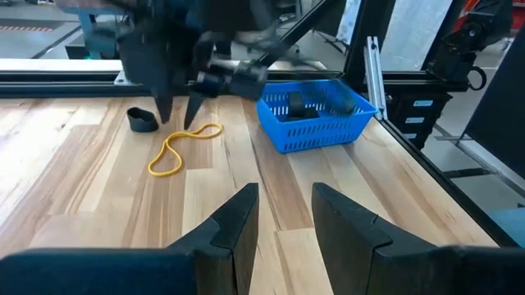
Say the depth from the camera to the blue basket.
Approx. 351 mm.
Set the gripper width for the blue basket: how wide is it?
Approx. 165 mm.
